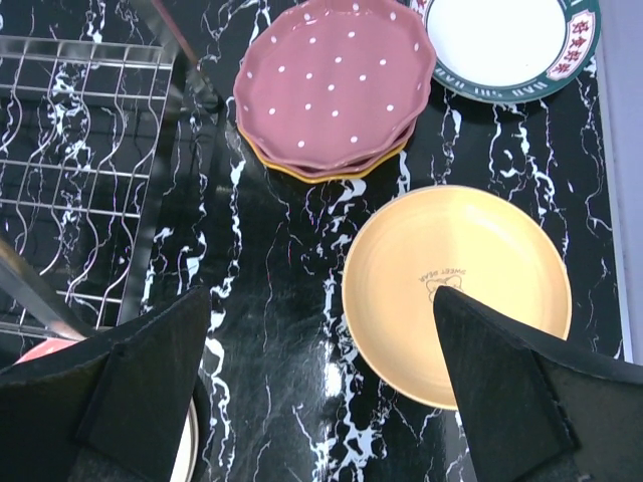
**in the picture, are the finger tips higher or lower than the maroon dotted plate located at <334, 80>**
lower

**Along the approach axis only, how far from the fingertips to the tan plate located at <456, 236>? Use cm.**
17.1 centimeters

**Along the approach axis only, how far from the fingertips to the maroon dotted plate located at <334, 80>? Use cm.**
29.2 centimeters

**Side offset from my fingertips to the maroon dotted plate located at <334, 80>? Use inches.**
right: 0.4 inches

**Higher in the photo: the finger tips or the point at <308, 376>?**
the finger tips

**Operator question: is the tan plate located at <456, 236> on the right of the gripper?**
yes

